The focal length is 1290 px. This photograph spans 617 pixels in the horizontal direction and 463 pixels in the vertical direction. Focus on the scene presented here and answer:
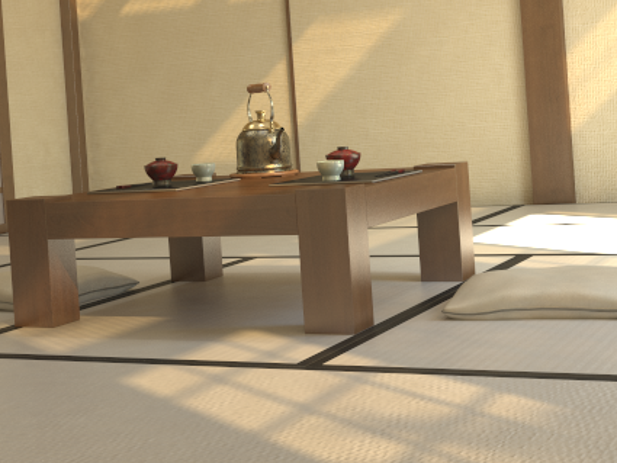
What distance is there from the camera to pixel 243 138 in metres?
4.04

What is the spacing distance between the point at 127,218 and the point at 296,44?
378 cm

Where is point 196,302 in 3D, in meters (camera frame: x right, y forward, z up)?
(-0.33, 3.79, -0.21)

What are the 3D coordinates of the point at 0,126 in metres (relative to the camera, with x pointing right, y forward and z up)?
(-1.64, 6.75, 0.55)

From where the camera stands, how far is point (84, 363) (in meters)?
2.93

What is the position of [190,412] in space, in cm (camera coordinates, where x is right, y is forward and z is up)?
(-22, 239, -33)

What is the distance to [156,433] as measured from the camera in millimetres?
2253

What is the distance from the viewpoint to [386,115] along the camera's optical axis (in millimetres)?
6804

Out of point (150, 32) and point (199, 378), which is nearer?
point (199, 378)

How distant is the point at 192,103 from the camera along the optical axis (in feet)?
23.9

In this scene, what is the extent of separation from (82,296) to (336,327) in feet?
3.59

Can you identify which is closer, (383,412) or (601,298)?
(383,412)

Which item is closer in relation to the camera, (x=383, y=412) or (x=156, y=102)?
(x=383, y=412)

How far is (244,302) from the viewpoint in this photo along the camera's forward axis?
3.73 meters

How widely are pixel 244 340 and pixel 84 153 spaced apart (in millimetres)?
4645

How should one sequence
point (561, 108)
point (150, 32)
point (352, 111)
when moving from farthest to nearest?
1. point (150, 32)
2. point (352, 111)
3. point (561, 108)

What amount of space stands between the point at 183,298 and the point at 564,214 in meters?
2.50

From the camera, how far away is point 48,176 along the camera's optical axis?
7.33 m

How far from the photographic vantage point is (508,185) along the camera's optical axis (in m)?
6.59

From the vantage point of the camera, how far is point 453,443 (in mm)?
2097

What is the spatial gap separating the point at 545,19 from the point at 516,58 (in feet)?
0.86

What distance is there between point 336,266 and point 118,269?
1812 millimetres

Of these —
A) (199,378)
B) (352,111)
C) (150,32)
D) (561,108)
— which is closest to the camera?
(199,378)
